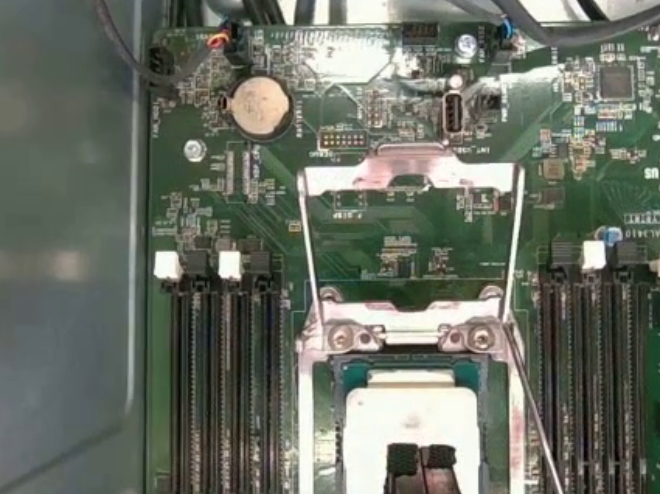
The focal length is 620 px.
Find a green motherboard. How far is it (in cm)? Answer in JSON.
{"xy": [640, 134], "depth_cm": 21.1}
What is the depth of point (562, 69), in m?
0.213
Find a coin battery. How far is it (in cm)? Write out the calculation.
Position in the image: (258, 106)
Opposite edges: (243, 78), (279, 135)
Size in the image = √((279 - 243)² + (135 - 78)²) = 67 px
Actual size ≈ 2.3 cm
Depth = focal length · actual size / size in the image = 620 · 2.3 / 67 = 21.3 cm
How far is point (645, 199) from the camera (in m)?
0.210
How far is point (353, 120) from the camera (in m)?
0.213
